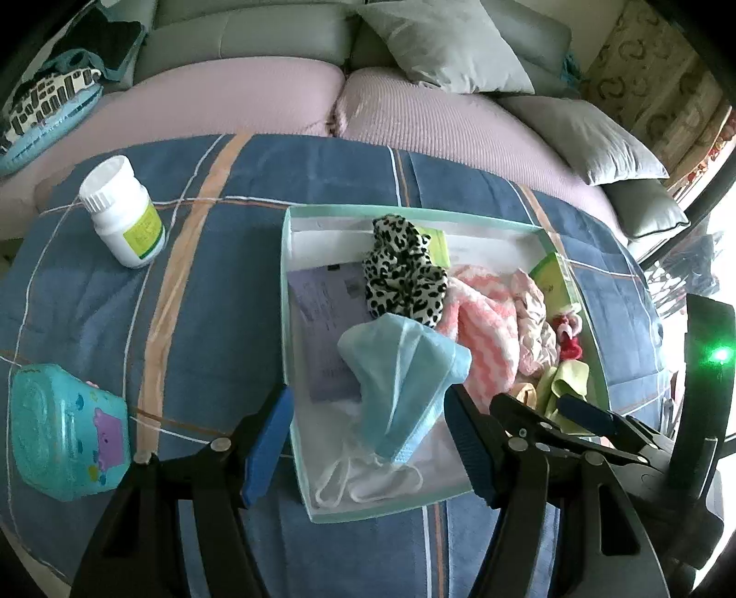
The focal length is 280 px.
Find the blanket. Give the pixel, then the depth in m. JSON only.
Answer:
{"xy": [221, 284], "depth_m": 0.204}

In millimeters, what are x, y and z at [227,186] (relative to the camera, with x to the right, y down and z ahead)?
(-145, -135, 246)

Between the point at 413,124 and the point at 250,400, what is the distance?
0.466m

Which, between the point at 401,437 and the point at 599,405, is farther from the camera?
the point at 599,405

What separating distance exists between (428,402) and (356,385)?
0.050 m

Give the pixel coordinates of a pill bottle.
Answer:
(124,215)

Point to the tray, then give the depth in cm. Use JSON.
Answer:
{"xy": [294, 322], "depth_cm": 19.5}

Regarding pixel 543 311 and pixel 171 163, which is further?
pixel 171 163

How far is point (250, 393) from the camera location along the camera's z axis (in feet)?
0.579

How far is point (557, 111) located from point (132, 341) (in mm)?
923

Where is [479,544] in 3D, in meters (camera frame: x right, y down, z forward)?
(0.088, 0.177, 0.153)

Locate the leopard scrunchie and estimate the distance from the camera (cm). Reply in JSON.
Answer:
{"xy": [404, 271], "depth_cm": 19.2}

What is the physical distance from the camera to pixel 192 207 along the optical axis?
228 millimetres

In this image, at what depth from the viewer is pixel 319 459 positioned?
16.7cm

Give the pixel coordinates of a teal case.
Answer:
(64, 433)

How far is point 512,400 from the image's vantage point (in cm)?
14.2

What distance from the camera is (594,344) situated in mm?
223

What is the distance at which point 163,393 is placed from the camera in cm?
16.0

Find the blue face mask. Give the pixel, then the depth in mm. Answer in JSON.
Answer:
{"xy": [404, 391], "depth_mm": 144}

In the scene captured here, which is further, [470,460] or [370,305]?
[370,305]

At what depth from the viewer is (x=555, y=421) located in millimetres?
186

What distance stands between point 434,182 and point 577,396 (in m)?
0.284

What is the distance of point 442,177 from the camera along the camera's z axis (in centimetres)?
32.1
